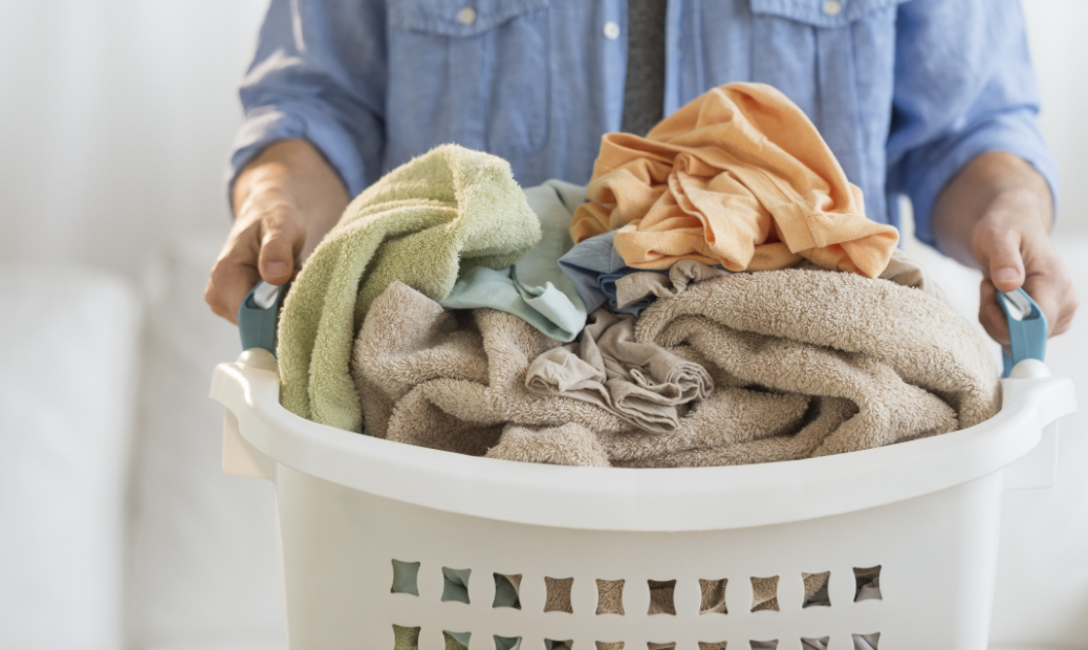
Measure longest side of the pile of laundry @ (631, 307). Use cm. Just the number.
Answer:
44.1
